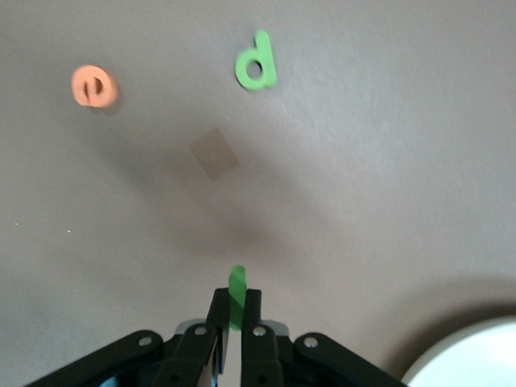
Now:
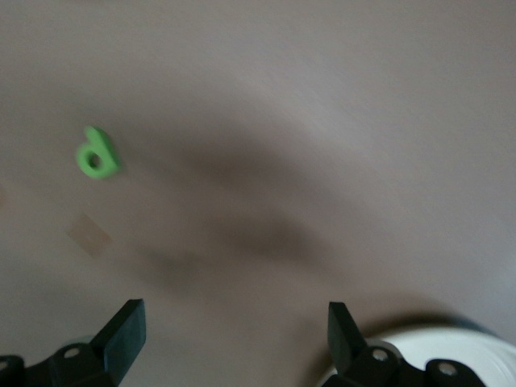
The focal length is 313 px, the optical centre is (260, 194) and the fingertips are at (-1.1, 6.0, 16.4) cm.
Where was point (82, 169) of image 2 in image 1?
[238, 77]
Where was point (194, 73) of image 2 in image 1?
out of view
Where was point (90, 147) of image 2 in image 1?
[255, 53]
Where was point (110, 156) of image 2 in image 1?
[273, 67]
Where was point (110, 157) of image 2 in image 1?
[273, 68]
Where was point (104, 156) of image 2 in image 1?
[267, 66]
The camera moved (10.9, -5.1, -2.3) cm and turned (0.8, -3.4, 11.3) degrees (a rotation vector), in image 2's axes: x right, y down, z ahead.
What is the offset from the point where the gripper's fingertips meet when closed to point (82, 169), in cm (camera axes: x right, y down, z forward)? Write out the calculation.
In image 1: (238, 77)
Lens distortion: small
Corrected for the turn = (238, 77) rotated by (-0.8, 3.4, -11.3) degrees = (235, 87)
Disparity in x = 235 - 82 = 153 px
Pixels from centre = 235 - 260 = -25 px
Depth = (focal length × move right - pixels from centre × move ahead) / disparity = (313 × 10.9 - (-25) × (-2.3)) / 153 = (3411.7 - 57.5) / 153 = 3354.2 / 153 = 21.9 cm
Right of the camera = (x - centre x) × depth / focal length = (82 - 260) × 21.9 / 313 = -12.5 cm
Down from the camera = (y - centre y) × depth / focal length = (169 - 194) × 21.9 / 313 = -1.7 cm
From the fingertips = (right, down, depth) - fingertips = (-12.5, -1.7, 21.9) - (-1.1, 6.0, 16.4) = (-11.4, -7.7, 5.5) cm
Is that point where the fingertips would close? no
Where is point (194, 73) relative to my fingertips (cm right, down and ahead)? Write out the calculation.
In image 1: out of view, so can't triangulate
Depth ≈ 20.9 cm
Right of the camera = (x - centre x) × depth / focal length = (194 - 260) × 20.9 / 313 = -4.4 cm
Down from the camera = (y - centre y) × depth / focal length = (73 - 194) × 20.9 / 313 = -8.1 cm
From the fingertips = (right, down, depth) - fingertips = (-4.4, -8.1, 20.9) - (-1.1, 6.0, 16.4) = (-3.3, -14.1, 4.5) cm
Is that point where the fingertips would close? no
